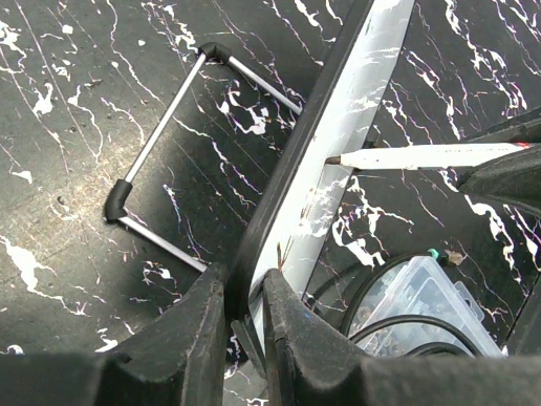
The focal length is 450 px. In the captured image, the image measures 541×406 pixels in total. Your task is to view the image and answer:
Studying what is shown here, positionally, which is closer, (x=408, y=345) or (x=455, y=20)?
(x=408, y=345)

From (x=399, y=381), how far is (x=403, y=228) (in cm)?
39.0

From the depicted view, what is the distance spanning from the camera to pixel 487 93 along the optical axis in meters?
0.503

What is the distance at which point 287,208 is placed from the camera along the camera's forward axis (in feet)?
0.430

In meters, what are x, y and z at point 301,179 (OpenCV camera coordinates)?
(0.009, -0.007, 0.135)

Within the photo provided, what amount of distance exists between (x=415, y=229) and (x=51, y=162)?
0.305 m

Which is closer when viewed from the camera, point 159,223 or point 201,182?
point 159,223

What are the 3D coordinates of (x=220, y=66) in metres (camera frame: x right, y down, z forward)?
(-0.038, -0.103, 0.345)

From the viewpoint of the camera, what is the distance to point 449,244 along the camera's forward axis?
1.417ft

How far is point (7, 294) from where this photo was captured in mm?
249

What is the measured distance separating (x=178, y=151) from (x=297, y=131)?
199mm

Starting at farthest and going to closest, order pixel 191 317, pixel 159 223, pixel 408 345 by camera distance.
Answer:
pixel 408 345, pixel 159 223, pixel 191 317

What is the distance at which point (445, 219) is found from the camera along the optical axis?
0.436 metres

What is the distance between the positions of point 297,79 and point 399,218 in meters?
0.151

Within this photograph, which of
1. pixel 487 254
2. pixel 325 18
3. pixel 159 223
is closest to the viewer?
pixel 159 223

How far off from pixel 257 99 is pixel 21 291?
214 millimetres

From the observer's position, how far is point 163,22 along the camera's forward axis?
1.076 feet

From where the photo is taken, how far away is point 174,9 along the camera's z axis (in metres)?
0.335

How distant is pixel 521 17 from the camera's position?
565mm

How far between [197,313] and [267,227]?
0.108ft

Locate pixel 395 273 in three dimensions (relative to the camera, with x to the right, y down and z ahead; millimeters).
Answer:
(98, 55, 359)

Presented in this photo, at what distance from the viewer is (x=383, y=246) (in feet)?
1.287

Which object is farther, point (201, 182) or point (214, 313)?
point (201, 182)
